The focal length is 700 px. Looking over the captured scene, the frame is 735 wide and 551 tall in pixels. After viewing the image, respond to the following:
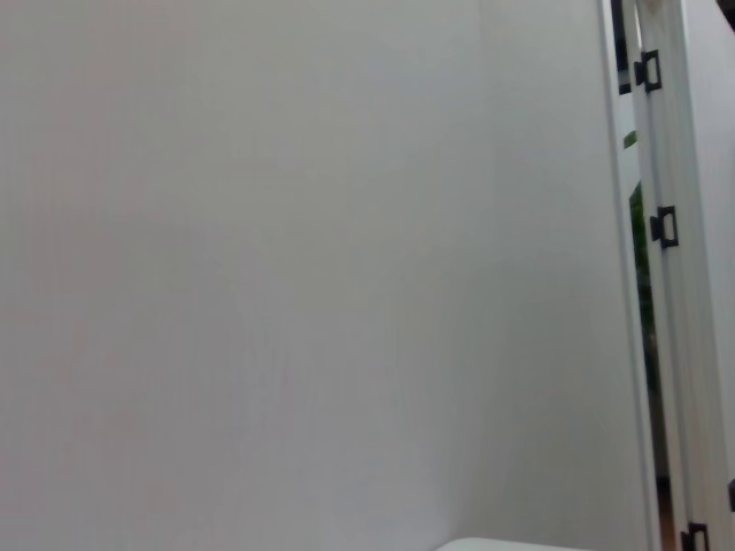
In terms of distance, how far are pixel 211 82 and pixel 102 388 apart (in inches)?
9.31

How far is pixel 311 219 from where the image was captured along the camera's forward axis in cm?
60.8

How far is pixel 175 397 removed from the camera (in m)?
0.486

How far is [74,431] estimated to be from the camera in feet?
1.401

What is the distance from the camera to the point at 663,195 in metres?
2.194

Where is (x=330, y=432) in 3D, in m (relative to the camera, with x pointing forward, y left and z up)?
(0.612, 0.026, -0.134)

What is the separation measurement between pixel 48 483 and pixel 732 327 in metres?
2.369

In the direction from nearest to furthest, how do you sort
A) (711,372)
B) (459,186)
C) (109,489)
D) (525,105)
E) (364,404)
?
(109,489)
(364,404)
(459,186)
(525,105)
(711,372)

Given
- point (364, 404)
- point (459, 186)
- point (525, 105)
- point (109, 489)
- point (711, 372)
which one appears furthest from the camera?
point (711, 372)

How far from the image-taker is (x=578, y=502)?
1.090 metres

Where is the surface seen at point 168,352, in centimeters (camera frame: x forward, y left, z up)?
(48.1, 13.1, -5.1)

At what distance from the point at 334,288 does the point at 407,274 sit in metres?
0.125

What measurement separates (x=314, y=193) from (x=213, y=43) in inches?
5.92

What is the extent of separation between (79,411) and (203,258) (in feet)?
0.445

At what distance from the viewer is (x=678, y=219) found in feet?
7.107

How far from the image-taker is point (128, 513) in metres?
0.456

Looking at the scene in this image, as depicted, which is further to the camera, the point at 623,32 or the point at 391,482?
the point at 623,32

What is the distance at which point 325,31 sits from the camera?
646 mm

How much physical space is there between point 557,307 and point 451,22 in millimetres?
462

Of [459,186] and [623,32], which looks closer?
[459,186]

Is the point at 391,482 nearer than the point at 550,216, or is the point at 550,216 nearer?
the point at 391,482

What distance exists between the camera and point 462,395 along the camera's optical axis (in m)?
0.808

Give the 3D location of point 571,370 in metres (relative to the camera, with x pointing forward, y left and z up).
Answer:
(1.108, -0.333, -0.145)
